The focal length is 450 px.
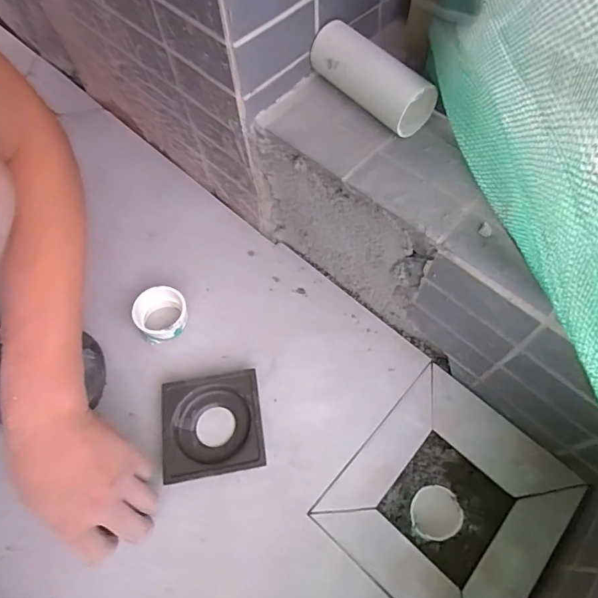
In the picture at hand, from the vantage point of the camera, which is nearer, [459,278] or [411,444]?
[459,278]

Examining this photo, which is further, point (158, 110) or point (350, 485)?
point (158, 110)

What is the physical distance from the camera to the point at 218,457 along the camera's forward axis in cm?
45.9

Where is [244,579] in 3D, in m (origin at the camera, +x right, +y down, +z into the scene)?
(-0.049, 0.257, 0.426)

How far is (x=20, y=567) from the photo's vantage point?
0.441 metres

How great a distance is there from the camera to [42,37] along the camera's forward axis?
0.676 meters

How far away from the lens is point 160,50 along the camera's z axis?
43.6cm

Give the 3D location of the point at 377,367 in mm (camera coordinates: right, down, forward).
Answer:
(91, 77, 507)

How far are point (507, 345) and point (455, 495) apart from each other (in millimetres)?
186

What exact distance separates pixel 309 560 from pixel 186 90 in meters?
0.476

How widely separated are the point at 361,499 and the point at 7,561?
0.336 m

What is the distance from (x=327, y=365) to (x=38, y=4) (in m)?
0.604

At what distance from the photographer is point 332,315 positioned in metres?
0.536

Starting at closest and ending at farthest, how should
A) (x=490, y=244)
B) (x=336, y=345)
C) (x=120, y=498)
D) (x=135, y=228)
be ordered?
(x=490, y=244) < (x=120, y=498) < (x=336, y=345) < (x=135, y=228)

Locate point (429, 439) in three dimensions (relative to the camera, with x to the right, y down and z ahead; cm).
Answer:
(14.2, 15.0, 48.1)

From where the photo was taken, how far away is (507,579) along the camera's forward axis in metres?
0.415

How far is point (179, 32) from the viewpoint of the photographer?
0.383m

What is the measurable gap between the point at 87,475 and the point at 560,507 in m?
0.431

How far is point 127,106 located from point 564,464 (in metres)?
0.687

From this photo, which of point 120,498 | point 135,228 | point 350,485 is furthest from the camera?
point 135,228

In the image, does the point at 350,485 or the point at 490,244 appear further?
the point at 350,485

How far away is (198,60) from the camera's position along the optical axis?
1.295 feet

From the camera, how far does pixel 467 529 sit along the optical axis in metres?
0.449
